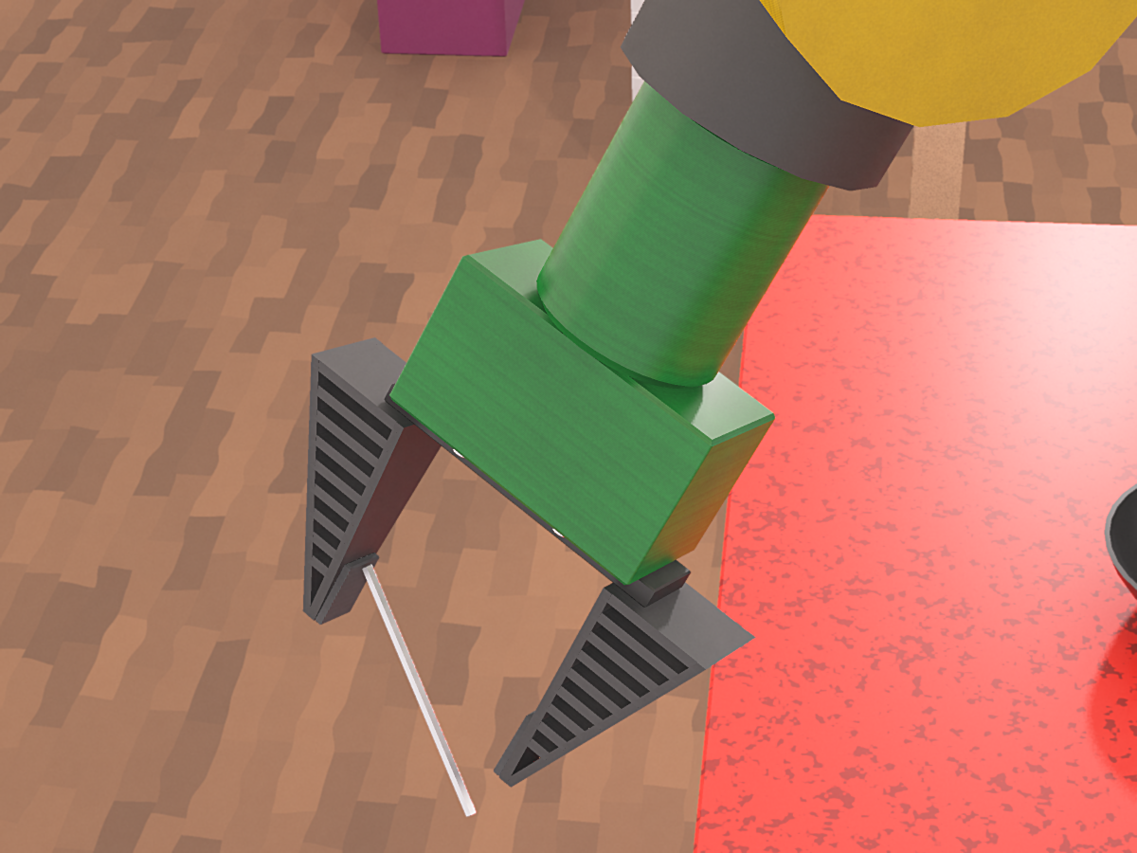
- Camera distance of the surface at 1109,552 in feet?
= 3.9
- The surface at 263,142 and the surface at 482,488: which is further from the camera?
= surface at 263,142
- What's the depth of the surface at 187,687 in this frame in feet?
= 8.0
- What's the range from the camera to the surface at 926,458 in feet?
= 4.4
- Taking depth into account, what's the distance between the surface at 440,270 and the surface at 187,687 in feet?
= 3.0
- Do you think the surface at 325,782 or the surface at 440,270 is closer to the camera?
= surface at 325,782
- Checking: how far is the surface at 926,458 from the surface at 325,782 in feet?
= 3.7
